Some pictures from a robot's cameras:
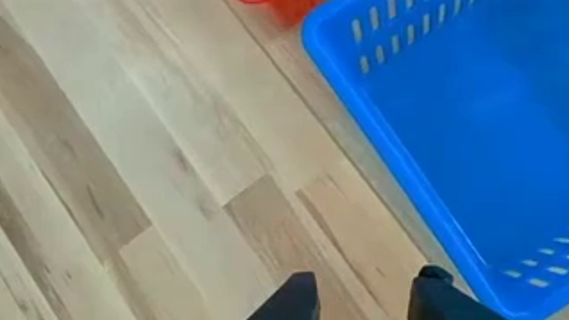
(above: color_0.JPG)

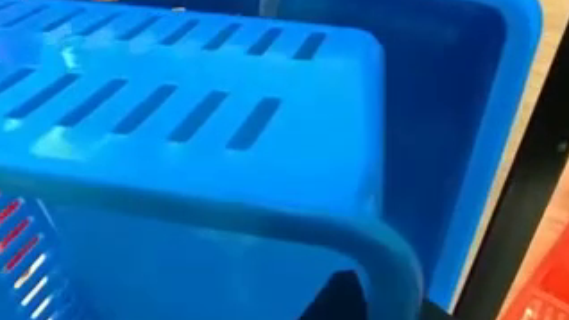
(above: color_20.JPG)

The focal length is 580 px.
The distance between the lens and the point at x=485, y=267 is 146mm.
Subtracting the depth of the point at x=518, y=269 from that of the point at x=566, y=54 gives -23mm.
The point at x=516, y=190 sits 135mm from the camera.
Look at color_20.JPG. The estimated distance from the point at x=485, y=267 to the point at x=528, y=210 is 20mm.
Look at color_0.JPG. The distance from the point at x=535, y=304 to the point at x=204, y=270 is 257mm.
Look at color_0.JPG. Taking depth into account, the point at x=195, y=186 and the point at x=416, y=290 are 306mm apart.
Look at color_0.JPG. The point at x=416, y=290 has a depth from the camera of 96mm.
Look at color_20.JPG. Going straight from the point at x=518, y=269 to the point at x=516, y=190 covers 23mm.
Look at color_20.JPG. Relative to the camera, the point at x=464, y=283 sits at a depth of 151mm.
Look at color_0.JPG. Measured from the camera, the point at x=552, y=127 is 217mm away.
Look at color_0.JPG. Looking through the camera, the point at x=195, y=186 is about 392mm away.
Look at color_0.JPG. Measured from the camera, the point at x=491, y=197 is 215mm away.
